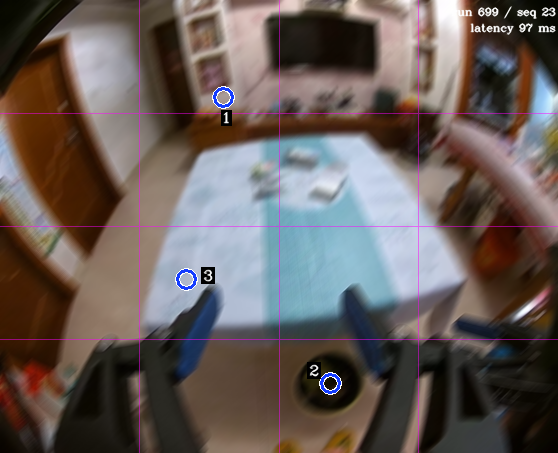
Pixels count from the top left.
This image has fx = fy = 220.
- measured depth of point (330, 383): 63.4 cm
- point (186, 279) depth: 37.9 cm
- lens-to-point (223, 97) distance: 168.0 cm
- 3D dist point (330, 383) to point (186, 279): 64.0 cm
